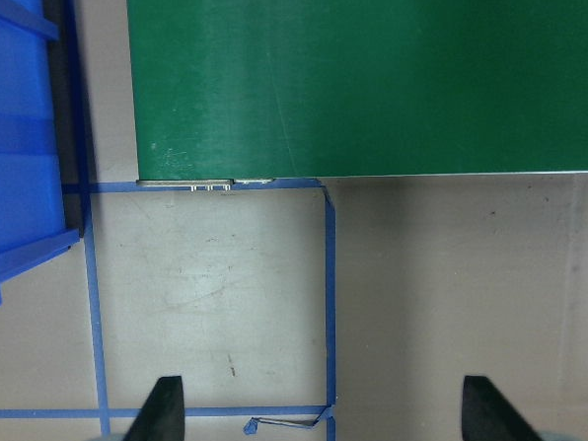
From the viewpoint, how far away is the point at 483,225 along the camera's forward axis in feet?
1.492

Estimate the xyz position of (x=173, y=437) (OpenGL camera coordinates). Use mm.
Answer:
(-35, -63, -132)

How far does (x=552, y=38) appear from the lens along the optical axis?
0.363 metres

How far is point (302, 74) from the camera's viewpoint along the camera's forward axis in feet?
1.201

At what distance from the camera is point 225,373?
477 mm

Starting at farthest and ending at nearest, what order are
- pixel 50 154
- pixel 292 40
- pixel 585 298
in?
pixel 585 298, pixel 50 154, pixel 292 40

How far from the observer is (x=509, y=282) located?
0.464 m

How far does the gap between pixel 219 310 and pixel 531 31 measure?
37.3 centimetres

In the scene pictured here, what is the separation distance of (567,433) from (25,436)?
1.911 feet

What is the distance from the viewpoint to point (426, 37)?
0.362 m

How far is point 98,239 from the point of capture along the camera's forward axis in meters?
0.455

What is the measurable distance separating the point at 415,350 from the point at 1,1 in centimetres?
47.6

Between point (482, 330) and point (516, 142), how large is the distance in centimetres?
20.2

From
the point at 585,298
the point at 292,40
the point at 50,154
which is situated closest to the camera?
the point at 292,40

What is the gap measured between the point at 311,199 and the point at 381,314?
0.138 metres

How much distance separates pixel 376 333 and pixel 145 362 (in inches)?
9.50

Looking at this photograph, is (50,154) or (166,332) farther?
(166,332)

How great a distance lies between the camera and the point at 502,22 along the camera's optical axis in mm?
361

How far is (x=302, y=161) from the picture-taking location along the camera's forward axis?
37.5cm

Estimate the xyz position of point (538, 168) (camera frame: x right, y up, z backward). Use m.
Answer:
(0.200, 0.043, -0.376)

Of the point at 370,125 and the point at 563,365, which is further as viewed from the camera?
the point at 563,365

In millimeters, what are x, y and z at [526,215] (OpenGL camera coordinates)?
(230, 5, -453)
